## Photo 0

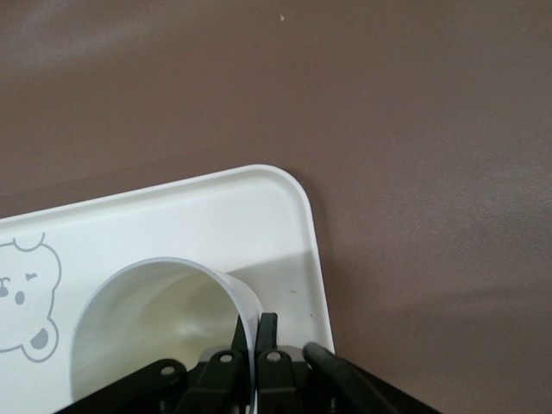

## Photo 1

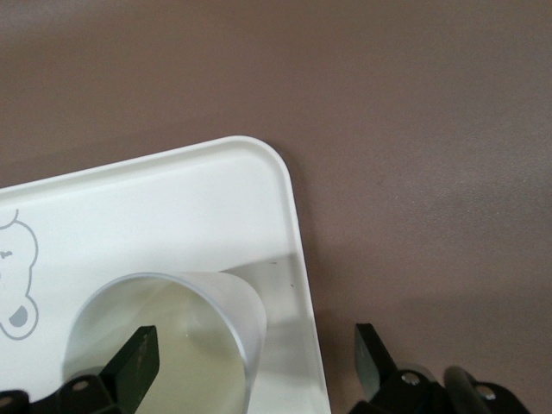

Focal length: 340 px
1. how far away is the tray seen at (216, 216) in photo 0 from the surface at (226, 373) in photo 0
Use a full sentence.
The Euclidean distance from the surface at (226, 373) in photo 0 to the tray seen at (216, 216) in photo 0 measures 12.0 cm.
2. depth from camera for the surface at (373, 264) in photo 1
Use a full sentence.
The camera is separated from the surface at (373, 264) in photo 1 by 19.5 cm.
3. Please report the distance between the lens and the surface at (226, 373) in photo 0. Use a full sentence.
From the lens, the surface at (226, 373) in photo 0 is about 10.7 cm away.
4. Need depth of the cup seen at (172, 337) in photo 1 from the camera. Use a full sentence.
The cup seen at (172, 337) in photo 1 appears at a camera distance of 19.6 cm.
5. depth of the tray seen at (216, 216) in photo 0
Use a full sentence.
Judging by eye, the tray seen at (216, 216) in photo 0 is 21.5 cm from the camera.
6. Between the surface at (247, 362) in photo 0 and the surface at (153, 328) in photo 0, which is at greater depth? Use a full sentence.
Of the surface at (247, 362) in photo 0 and the surface at (153, 328) in photo 0, the one farther from the camera is the surface at (153, 328) in photo 0.
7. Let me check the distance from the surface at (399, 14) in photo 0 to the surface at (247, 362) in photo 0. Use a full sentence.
Measured point to point, the surface at (399, 14) in photo 0 and the surface at (247, 362) in photo 0 are 21.9 cm apart.
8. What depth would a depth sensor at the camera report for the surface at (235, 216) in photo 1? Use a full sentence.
The distance between the lens and the surface at (235, 216) in photo 1 is 20.6 cm.
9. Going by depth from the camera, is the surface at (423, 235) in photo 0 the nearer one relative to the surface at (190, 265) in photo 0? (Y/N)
N
